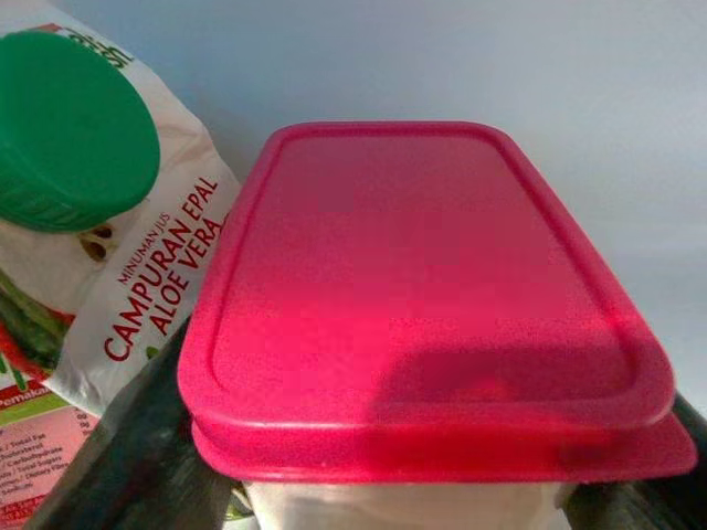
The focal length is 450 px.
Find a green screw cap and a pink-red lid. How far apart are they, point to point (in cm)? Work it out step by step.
Green screw cap: at (72, 133), depth: about 6.9 cm
Pink-red lid: at (424, 294), depth: about 6.2 cm
Difference across the image: about 5.9 cm
Depth difference = 6.9 - 6.2 = 0.7 cm
Distance = sqrt(difference across the image^2 + depth difference^2) = sqrt(5.9^2 + 0.7^2) = 5.9 cm
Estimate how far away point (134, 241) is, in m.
0.082
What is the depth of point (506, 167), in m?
0.085
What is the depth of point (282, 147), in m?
0.094
